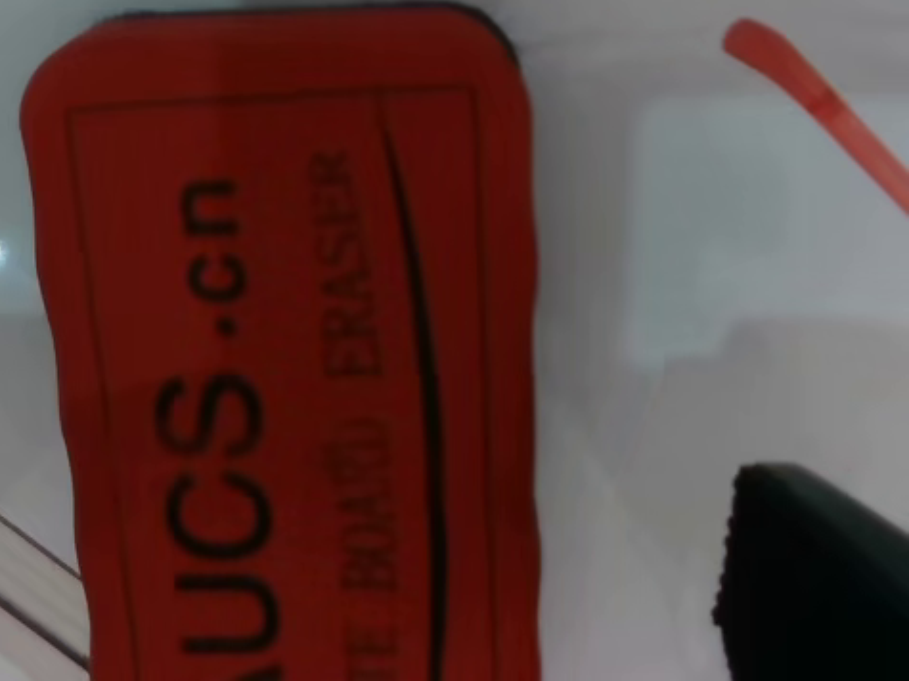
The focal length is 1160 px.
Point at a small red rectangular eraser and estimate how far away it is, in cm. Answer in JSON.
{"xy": [280, 318], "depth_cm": 13.3}
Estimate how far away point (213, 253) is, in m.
0.132
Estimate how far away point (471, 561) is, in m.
0.140
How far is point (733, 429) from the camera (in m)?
0.155
